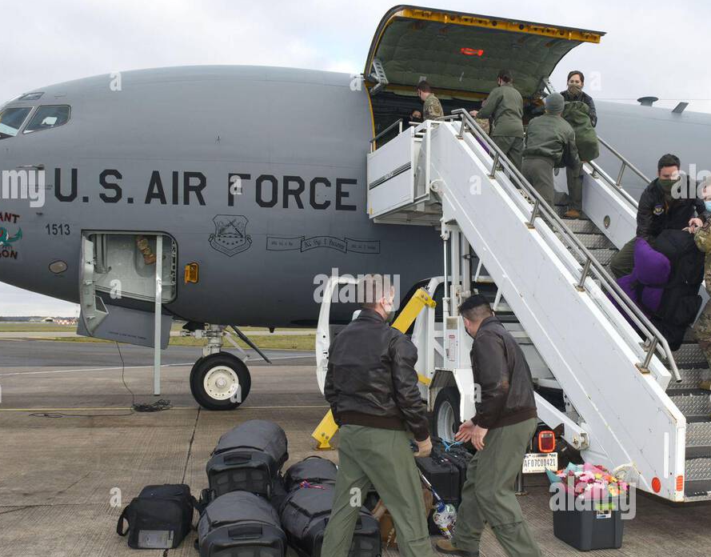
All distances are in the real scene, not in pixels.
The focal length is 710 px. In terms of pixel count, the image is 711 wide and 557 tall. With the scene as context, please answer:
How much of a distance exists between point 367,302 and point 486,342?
0.88 meters

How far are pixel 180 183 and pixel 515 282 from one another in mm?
5401

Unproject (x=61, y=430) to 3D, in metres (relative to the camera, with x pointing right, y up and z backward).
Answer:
(-4.20, -2.18, -10.03)

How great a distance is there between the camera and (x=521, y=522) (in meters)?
4.62

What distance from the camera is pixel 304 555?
4783 millimetres

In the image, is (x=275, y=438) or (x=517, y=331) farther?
(x=517, y=331)

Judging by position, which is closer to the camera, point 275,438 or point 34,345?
point 275,438

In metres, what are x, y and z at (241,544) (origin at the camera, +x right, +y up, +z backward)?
(-0.73, -1.70, -4.45)

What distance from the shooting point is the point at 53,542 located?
526cm

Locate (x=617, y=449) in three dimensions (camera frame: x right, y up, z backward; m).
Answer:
(2.13, -1.39, -5.71)

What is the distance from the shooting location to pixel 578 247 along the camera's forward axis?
6.39 m

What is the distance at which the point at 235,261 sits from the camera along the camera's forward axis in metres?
10.5

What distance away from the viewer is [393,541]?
17.1 feet

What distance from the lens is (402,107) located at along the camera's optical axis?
1163cm

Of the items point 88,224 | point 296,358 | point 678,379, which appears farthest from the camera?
point 296,358

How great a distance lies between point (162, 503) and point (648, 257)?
483cm

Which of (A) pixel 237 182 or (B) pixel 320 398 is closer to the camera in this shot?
(A) pixel 237 182

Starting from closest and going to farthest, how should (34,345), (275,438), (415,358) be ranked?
(415,358) → (275,438) → (34,345)

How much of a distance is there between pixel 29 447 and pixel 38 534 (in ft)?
12.2

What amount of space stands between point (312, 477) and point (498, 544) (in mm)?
1575

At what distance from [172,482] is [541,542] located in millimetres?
3685

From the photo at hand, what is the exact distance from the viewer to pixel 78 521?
19.0 ft

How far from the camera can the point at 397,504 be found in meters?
4.21
